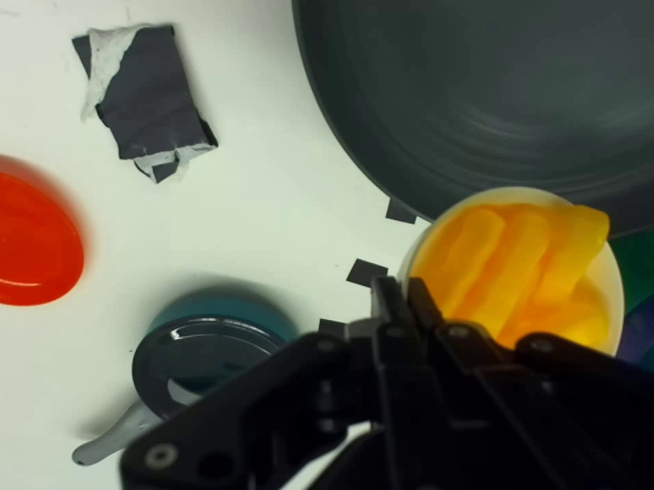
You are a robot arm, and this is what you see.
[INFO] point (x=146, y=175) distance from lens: 27.3cm
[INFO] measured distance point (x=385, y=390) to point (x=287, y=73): 19.2cm
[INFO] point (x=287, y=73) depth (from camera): 24.9cm
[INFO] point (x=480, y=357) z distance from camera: 11.7cm
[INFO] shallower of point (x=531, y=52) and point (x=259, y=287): point (x=531, y=52)
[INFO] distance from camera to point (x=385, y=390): 9.8cm
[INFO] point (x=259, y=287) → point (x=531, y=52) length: 19.9cm
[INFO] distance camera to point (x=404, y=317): 13.9cm
